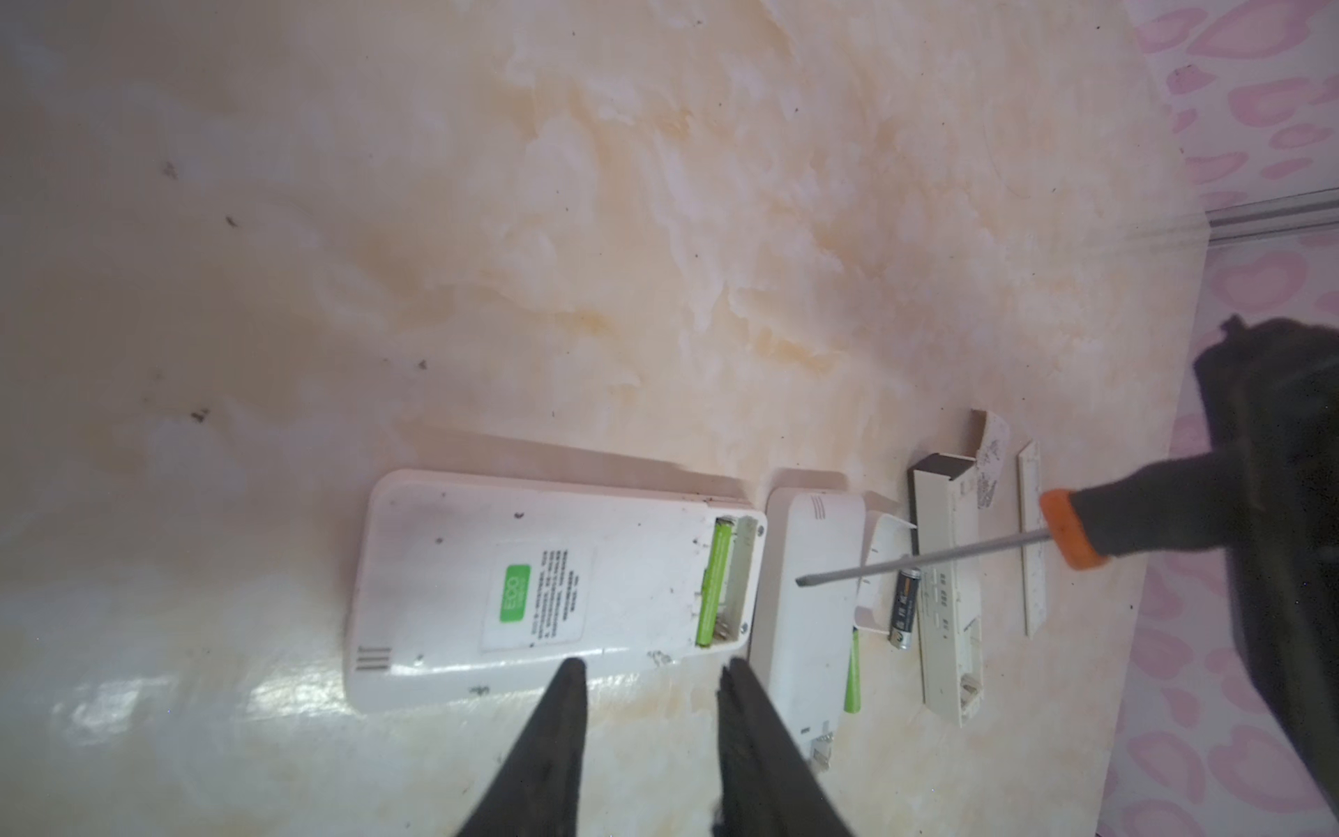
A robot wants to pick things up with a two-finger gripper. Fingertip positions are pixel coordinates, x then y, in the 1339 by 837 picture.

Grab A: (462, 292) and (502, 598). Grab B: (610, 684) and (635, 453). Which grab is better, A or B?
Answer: B

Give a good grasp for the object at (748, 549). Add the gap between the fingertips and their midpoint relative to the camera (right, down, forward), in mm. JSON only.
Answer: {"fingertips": [[572, 694], [610, 449]], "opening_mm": 77, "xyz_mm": [-20, 48, 156]}

